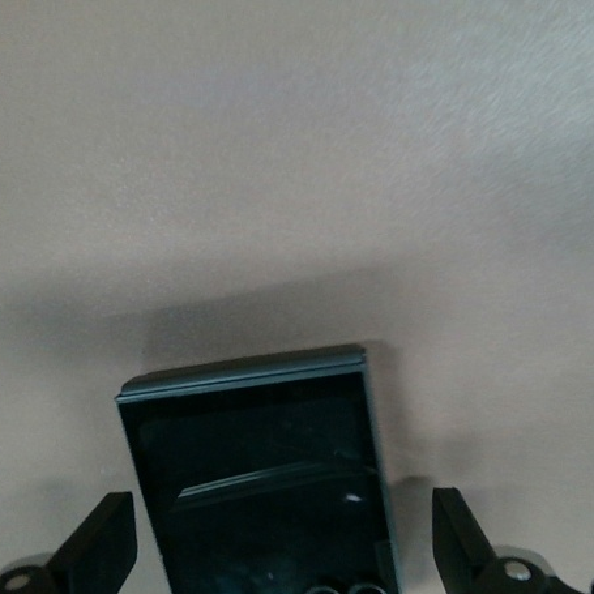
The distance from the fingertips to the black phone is 4 cm.
